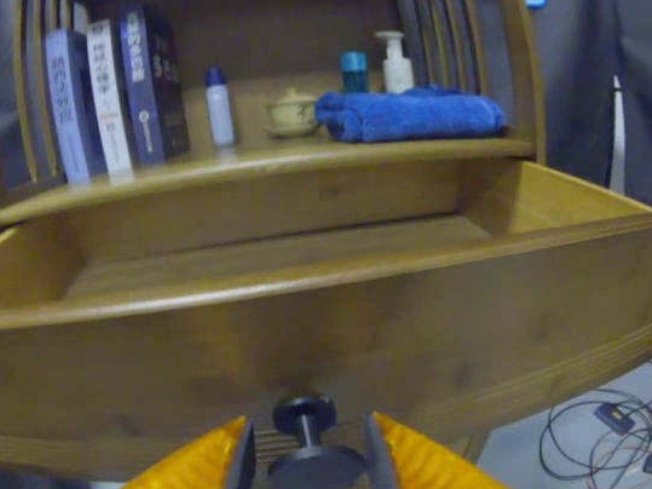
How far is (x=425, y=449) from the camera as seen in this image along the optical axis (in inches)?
4.31

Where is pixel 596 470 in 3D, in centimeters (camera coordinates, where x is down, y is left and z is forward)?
(62.4, -70.2, 65.7)

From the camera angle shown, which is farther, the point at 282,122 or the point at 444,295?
the point at 282,122

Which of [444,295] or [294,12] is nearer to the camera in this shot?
[444,295]

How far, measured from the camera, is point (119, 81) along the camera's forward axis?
1.409 feet

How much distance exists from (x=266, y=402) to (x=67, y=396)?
0.302 ft

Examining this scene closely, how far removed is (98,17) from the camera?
498 mm

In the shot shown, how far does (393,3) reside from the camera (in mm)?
579

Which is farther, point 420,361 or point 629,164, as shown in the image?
point 629,164

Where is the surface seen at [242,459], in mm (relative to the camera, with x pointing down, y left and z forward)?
(77, 26, 105)

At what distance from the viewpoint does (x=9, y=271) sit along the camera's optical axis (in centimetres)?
25.8

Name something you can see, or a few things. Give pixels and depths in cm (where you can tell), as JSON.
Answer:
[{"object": "knob", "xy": [309, 443]}, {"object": "drawer", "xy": [299, 332], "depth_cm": 13.8}]

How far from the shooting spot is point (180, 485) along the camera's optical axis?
84 millimetres

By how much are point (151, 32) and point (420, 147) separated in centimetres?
40.4

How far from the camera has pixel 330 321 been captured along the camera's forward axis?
0.453 ft

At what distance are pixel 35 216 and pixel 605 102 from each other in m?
1.239

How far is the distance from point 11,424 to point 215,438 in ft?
0.445

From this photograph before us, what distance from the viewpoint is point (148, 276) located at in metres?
0.394
